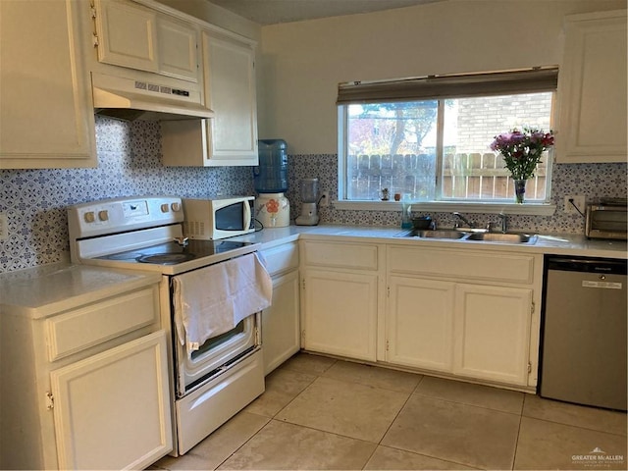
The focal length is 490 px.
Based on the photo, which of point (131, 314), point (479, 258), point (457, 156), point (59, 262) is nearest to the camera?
point (131, 314)

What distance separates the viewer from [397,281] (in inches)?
117

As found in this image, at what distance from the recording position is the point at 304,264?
3.23 m

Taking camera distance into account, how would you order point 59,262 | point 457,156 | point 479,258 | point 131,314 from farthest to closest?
1. point 457,156
2. point 479,258
3. point 59,262
4. point 131,314

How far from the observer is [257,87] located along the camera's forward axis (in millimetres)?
3748

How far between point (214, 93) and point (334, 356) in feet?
6.08

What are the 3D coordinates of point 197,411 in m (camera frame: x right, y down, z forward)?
(-0.55, 0.83, 2.30)

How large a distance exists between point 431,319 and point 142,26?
221 centimetres

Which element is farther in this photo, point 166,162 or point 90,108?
point 166,162

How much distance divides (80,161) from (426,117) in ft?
7.50

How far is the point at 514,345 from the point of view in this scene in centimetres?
274

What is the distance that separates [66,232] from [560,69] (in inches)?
112

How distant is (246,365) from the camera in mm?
2658

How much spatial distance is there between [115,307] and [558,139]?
8.12ft

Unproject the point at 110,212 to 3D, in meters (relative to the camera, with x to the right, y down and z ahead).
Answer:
(-1.02, -0.12, 2.45)

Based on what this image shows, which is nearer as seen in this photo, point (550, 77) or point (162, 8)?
point (162, 8)

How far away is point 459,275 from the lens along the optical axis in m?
2.81

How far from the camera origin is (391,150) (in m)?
3.57

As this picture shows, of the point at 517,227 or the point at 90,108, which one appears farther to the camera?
the point at 517,227

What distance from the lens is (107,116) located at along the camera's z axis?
2504 mm

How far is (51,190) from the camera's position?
89.7 inches

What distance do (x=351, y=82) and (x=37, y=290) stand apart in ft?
8.25

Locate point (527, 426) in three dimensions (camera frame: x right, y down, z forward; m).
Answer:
(1.08, 0.96, 2.46)
